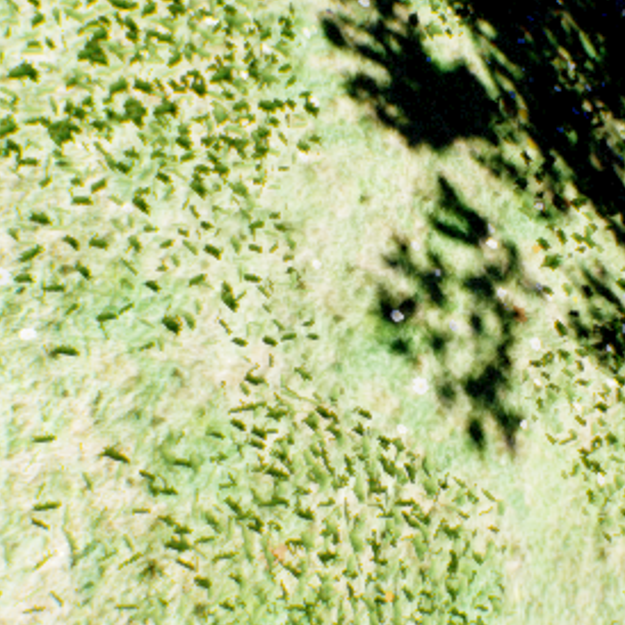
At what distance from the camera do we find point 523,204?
561 centimetres

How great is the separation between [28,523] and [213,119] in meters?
2.58

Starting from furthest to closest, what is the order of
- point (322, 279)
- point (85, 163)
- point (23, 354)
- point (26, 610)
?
point (322, 279), point (85, 163), point (23, 354), point (26, 610)

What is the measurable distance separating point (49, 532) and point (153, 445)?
0.58m

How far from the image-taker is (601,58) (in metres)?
7.13

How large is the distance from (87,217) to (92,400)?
1009mm

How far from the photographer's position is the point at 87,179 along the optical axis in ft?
13.4

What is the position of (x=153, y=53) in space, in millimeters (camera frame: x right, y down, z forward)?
(-930, -1569, 4641)

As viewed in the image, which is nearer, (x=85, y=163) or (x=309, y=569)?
(x=309, y=569)

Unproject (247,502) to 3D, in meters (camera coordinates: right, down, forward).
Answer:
(-0.30, 0.95, 3.70)

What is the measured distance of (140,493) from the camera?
11.6 ft

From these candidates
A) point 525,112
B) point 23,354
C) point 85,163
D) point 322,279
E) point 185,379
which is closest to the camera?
point 23,354

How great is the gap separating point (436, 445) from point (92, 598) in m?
2.02

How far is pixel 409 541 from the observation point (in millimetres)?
3954

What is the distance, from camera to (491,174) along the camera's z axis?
220 inches

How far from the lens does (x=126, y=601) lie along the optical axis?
3304 mm

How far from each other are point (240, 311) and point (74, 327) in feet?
2.83

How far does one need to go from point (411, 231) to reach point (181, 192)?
1.56 metres

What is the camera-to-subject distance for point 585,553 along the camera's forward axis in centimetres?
440

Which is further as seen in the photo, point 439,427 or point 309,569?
point 439,427

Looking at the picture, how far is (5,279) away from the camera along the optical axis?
3.68 metres

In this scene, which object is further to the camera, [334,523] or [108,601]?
[334,523]

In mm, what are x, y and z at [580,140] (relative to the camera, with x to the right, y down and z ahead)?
(2402, -1534, 6261)
